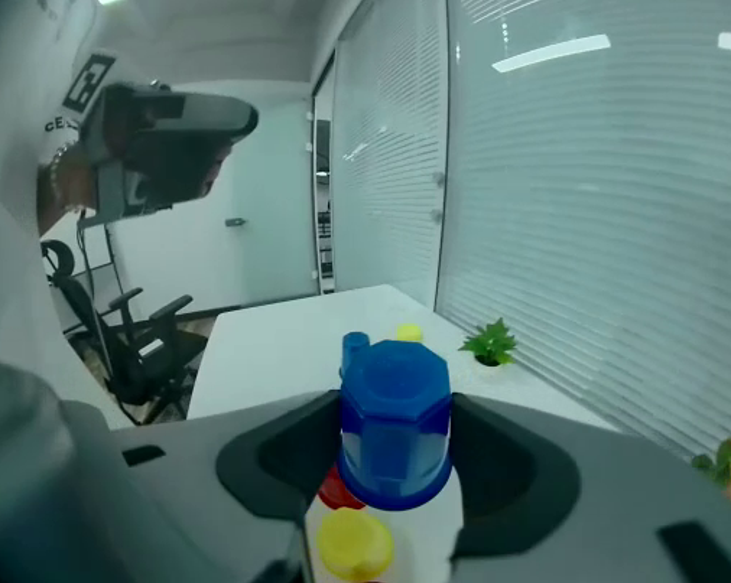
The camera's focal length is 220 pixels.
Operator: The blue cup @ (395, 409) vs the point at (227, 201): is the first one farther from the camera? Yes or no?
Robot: No.
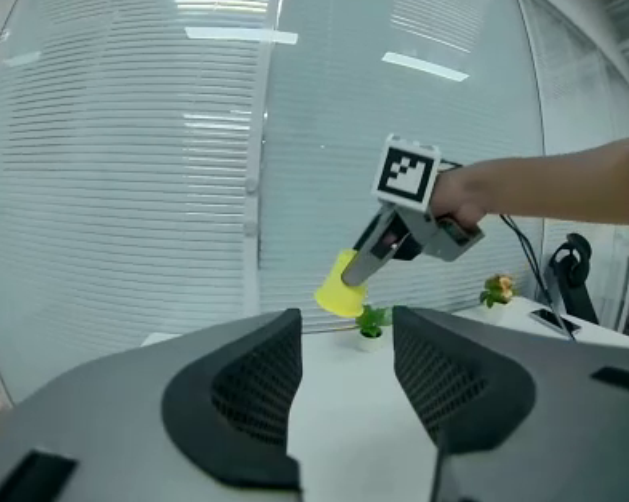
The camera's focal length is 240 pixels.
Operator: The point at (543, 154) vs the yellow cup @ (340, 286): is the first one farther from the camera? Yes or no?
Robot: Yes.
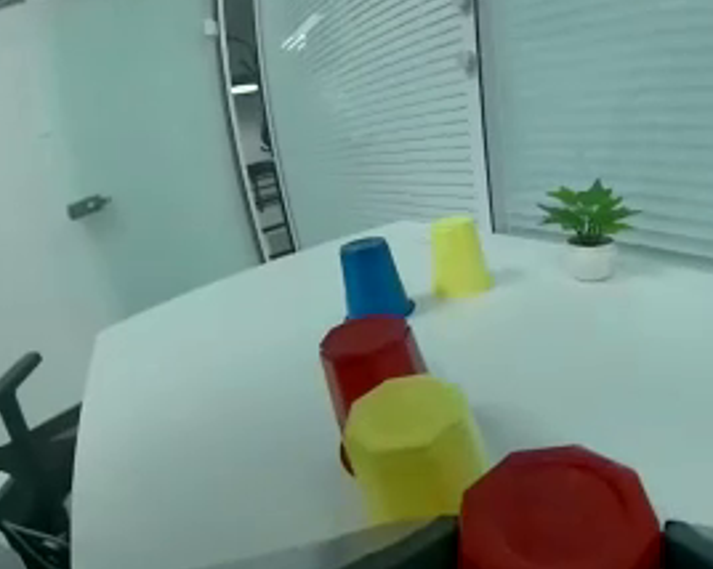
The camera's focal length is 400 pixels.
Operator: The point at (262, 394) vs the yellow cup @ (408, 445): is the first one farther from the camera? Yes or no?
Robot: Yes.
